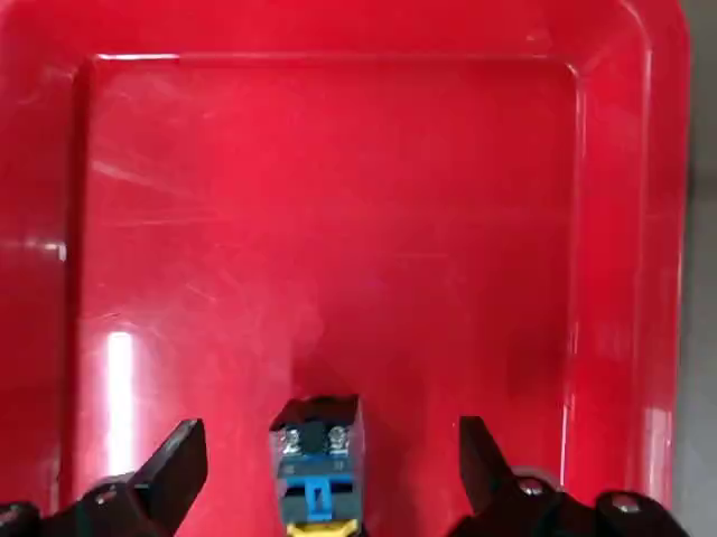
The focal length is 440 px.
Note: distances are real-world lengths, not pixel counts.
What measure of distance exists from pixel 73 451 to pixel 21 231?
0.097 m

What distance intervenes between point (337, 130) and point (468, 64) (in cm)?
5.9

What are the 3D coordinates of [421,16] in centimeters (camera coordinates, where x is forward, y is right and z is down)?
(15.8, 2.3, -9.3)

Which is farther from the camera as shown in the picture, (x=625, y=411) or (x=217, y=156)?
(x=217, y=156)

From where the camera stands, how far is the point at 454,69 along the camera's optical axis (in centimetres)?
17.6

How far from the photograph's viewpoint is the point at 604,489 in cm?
15.3

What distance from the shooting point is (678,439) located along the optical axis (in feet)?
0.565

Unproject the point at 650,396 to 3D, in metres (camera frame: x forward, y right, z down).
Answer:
(0.143, 0.097, 0.042)

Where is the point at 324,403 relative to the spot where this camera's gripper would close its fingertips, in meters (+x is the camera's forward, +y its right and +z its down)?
(0.017, -0.006, -0.002)

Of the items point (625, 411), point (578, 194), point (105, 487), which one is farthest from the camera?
point (578, 194)

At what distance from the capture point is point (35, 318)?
0.588 feet

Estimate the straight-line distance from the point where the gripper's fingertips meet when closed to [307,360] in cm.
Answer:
3.3

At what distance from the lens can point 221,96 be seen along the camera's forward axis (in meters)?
0.184

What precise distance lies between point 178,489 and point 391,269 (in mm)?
106

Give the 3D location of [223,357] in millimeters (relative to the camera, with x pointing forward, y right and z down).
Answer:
(183, -58, 37)

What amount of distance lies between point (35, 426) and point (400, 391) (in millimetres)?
154

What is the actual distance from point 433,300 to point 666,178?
9.0cm

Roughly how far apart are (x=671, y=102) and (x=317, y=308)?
0.145 m

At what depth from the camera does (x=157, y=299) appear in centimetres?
18.5

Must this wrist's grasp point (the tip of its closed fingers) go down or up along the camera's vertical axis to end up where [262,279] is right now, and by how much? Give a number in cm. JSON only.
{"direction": "up", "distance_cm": 5.1}

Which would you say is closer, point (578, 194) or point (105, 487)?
point (105, 487)

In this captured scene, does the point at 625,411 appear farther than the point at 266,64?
No

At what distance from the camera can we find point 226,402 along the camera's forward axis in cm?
18.3

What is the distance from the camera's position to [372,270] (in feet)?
0.587

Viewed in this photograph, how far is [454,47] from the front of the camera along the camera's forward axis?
0.170 metres

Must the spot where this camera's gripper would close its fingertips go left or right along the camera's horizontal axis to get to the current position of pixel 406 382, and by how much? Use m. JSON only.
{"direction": "right", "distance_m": 0.027}

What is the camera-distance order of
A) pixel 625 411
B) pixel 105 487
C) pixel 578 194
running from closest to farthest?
pixel 105 487 < pixel 625 411 < pixel 578 194
